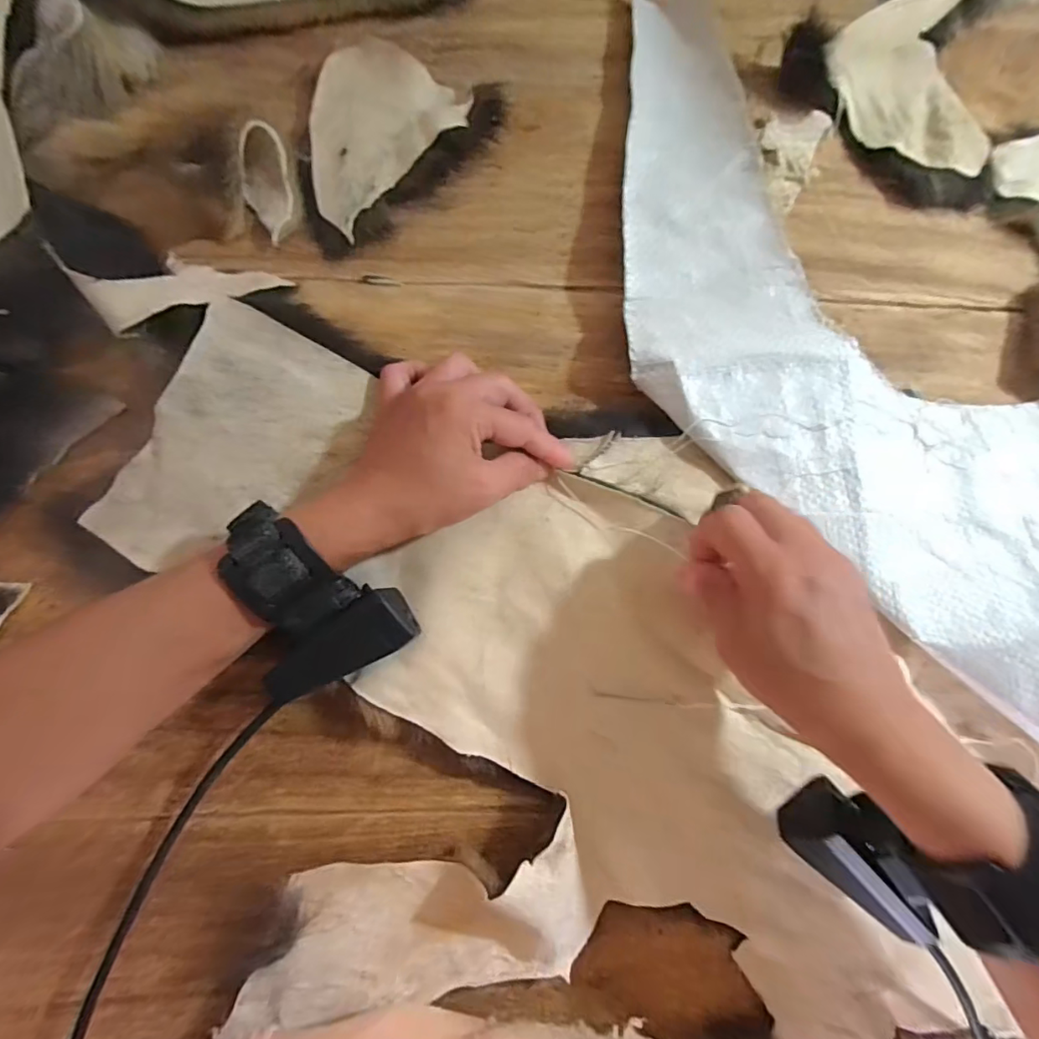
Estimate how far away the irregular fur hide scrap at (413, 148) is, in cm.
33.3
